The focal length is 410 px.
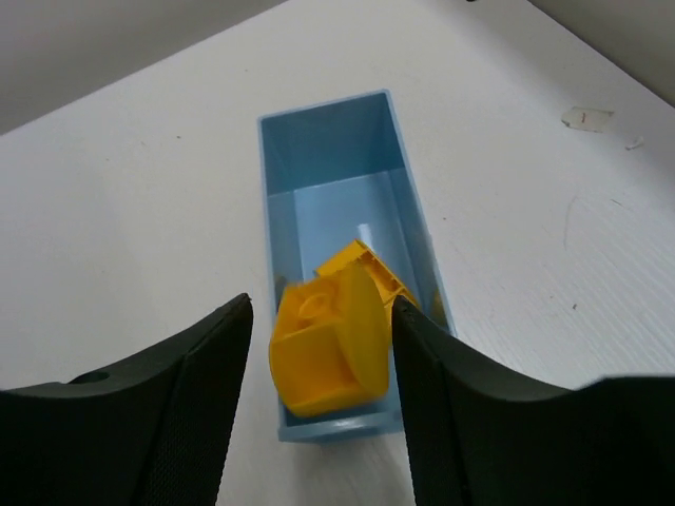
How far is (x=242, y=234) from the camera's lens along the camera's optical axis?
0.934 ft

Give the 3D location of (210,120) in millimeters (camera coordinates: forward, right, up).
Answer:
(340, -105, 114)

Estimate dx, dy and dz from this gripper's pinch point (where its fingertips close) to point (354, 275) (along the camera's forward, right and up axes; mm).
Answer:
(7, 13, 10)

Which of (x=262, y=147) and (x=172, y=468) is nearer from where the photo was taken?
(x=172, y=468)

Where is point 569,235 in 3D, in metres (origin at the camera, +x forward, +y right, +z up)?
(0.248, 0.140, 0.014)

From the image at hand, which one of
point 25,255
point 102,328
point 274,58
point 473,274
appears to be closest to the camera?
point 473,274

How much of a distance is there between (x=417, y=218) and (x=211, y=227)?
0.511 feet

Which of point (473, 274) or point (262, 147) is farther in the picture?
point (473, 274)

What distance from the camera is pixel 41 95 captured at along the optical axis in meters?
0.409

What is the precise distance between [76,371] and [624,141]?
385 mm

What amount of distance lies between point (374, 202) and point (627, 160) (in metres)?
0.165

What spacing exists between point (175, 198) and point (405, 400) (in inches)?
9.90

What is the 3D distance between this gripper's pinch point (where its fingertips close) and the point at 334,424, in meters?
0.044

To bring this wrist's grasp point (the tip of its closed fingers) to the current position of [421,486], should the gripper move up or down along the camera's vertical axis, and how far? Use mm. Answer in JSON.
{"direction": "down", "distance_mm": 36}

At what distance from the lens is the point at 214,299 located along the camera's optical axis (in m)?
0.265

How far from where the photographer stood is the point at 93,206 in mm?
318

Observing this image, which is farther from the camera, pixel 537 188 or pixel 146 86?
pixel 146 86

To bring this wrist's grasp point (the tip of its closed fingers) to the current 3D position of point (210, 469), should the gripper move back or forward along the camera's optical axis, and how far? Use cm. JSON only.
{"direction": "back", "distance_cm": 4.5}

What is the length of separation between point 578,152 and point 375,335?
0.695 feet

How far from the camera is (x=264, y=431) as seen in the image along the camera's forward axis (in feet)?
0.738

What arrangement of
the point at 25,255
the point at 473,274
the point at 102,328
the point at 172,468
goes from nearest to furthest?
1. the point at 172,468
2. the point at 473,274
3. the point at 102,328
4. the point at 25,255

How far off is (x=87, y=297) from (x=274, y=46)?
0.262 metres

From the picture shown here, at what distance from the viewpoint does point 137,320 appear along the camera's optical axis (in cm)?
26.7

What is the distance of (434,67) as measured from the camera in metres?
0.327

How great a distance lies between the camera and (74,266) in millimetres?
295

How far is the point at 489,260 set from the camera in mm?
248

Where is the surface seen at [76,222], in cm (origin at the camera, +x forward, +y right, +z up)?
(31.3, -20.0, 2.8)
